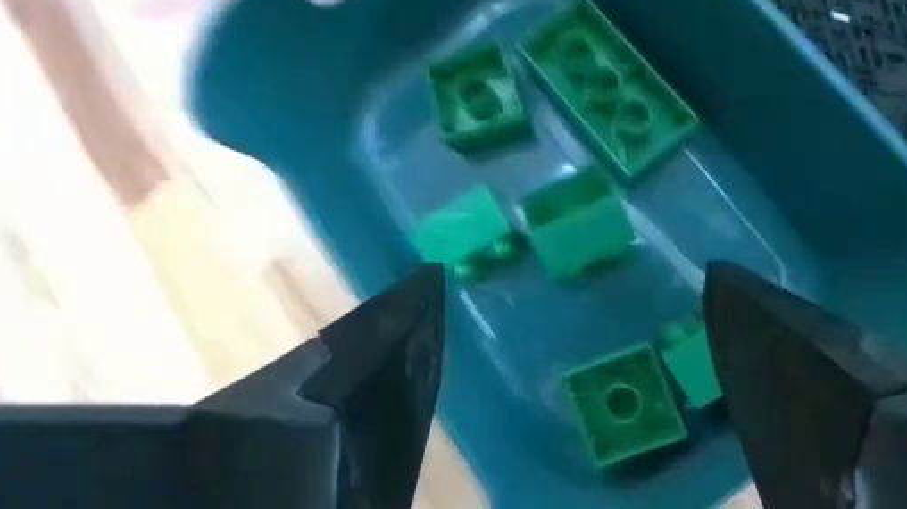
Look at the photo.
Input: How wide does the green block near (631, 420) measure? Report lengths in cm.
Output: 3.2 cm
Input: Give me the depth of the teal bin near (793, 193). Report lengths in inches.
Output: 7.5 in
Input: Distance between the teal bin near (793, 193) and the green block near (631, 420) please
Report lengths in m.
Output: 0.092 m
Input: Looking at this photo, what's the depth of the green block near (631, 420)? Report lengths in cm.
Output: 19.0 cm
